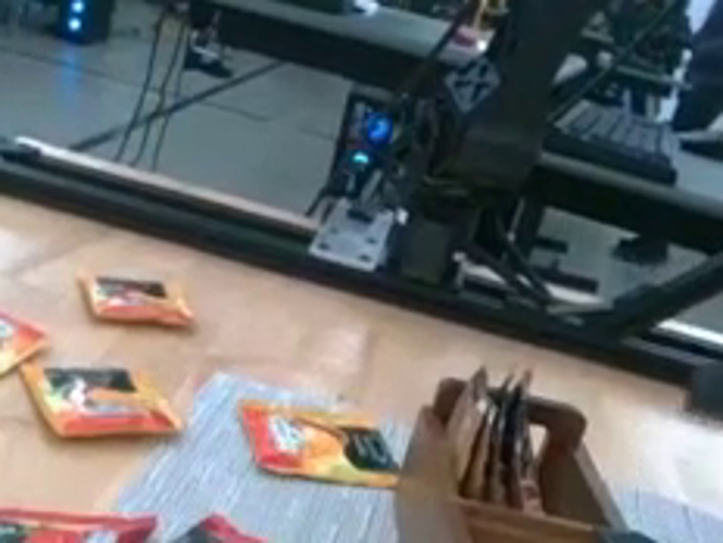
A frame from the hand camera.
Tell me the distance between the surface at (712, 357) and the surface at (101, 244).
A) 6.9 inches
B) 17.7 inches
C) 11.0 inches
D) 4.3 inches
B) 17.7 inches
which is deeper the surface at (216, 163) or the surface at (543, 313)
A) the surface at (216, 163)
B) the surface at (543, 313)
A) the surface at (216, 163)
distance the surface at (363, 329) and the surface at (257, 322)
A) 31.5 inches
B) 14.5 inches
C) 3.1 inches
D) 6.7 inches
C) 3.1 inches
Relative to the camera, is the surface at (712, 357) nearer than the surface at (257, 322)?
A) No
B) Yes
A) No
